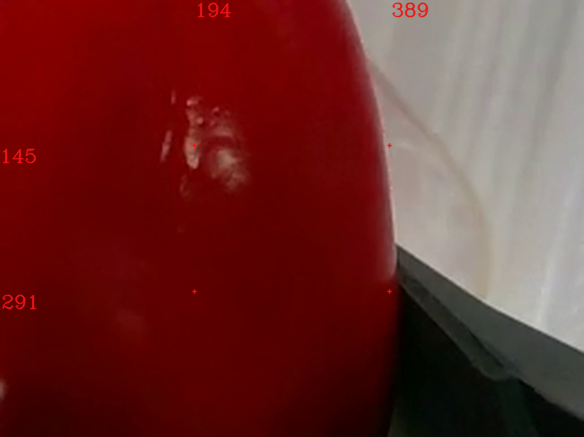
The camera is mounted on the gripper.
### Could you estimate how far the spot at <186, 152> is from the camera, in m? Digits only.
0.100

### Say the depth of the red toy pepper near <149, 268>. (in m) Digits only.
0.100

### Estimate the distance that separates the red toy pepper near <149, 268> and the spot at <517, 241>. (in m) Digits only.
0.271

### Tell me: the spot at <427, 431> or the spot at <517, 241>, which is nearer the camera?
spot at <427, 431>

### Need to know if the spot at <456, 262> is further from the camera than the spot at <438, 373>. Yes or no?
yes

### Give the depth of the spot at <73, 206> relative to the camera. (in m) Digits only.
0.099

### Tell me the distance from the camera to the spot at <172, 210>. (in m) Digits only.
0.100

